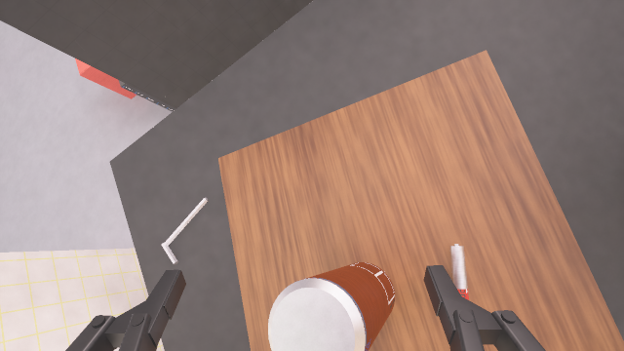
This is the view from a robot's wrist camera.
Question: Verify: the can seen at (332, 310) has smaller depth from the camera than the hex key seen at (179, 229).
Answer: yep

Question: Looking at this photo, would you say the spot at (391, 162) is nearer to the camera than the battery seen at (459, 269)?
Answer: nope

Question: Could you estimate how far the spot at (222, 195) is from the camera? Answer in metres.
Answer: 0.36

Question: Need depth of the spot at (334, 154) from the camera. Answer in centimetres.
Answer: 32

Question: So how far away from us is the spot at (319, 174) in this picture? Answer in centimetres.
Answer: 32

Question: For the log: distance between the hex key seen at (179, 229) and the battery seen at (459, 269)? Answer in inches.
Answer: 11

